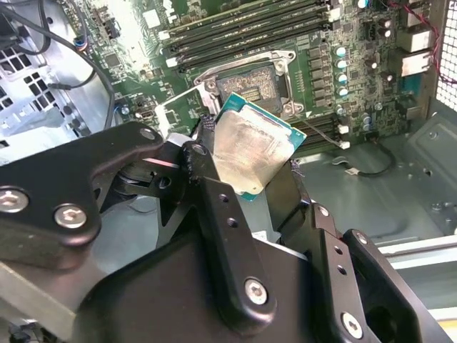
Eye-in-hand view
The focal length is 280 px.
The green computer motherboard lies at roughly 27.6 centimetres from the camera.
